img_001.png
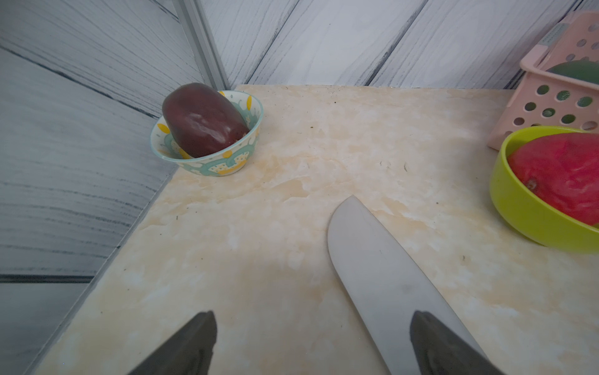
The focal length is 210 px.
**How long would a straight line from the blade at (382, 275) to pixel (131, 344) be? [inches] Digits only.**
7.7

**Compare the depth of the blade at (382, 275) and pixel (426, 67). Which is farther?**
pixel (426, 67)

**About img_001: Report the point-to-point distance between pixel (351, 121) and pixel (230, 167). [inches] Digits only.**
6.9

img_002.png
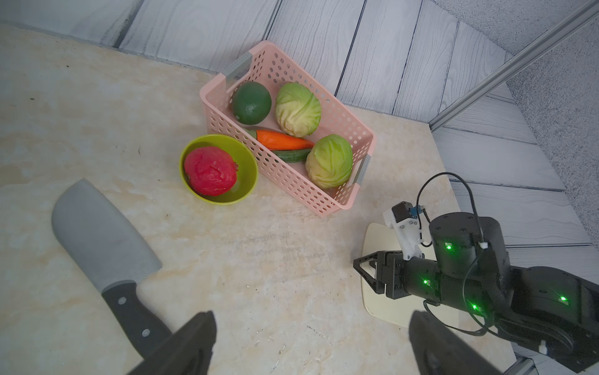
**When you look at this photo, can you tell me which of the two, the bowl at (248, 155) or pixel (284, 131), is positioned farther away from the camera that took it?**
pixel (284, 131)

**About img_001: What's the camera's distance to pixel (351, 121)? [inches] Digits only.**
11.7

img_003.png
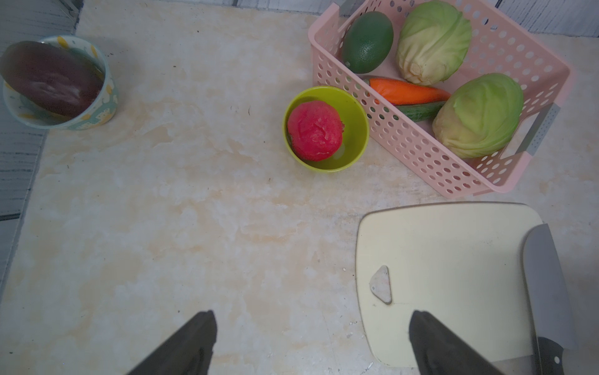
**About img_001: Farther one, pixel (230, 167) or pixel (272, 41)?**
pixel (272, 41)

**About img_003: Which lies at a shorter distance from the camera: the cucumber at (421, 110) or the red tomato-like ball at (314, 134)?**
red tomato-like ball

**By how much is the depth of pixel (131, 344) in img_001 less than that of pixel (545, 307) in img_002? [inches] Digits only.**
1.9

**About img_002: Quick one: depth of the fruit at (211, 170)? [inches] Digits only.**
11.6

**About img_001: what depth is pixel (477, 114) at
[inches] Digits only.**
11.5

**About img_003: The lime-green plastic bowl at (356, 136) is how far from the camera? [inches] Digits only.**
11.1

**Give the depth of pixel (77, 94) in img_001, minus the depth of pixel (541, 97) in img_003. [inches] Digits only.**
-2.7

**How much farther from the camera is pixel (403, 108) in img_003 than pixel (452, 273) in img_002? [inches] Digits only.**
1.8

